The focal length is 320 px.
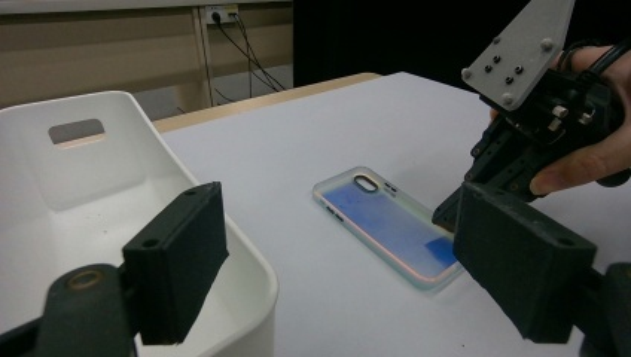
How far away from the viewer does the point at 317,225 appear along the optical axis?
289mm

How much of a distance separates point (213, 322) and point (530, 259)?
0.19m

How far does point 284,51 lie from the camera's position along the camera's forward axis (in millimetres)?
1872

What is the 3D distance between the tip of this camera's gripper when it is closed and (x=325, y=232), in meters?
0.17

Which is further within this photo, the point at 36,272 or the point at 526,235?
the point at 36,272

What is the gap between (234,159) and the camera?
377 millimetres

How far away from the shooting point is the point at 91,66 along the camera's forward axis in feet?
4.48

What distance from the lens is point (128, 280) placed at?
0.07 metres

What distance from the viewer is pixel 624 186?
36.2cm

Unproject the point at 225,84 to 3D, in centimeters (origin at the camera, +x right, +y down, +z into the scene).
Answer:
(-58.2, -61.6, 209.2)

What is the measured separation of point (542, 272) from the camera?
0.07m

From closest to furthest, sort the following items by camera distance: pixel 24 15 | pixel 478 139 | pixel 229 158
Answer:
pixel 229 158
pixel 478 139
pixel 24 15

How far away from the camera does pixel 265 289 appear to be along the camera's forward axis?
0.13 m

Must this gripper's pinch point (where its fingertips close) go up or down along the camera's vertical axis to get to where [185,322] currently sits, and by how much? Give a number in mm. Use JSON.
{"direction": "down", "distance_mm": 25}

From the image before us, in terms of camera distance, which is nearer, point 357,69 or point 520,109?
point 520,109

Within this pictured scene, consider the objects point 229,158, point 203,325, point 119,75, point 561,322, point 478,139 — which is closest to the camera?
point 561,322

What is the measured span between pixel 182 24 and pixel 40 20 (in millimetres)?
517

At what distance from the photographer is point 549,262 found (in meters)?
0.06

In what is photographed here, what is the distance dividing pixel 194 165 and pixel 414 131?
0.977 feet

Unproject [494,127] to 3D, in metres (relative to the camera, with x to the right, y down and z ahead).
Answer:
(0.139, -0.040, 0.249)

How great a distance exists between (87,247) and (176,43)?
4.982 ft

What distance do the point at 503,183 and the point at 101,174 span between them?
34.8 centimetres

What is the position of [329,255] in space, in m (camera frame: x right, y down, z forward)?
(0.011, 0.061, 0.259)

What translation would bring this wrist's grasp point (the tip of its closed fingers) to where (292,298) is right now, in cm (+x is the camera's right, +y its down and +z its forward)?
(-2.5, 7.5, 11.0)

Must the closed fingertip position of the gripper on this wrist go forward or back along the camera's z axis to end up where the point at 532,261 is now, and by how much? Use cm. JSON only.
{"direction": "back", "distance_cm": 4.5}

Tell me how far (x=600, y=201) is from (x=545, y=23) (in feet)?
0.85

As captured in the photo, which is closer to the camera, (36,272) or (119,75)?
(36,272)
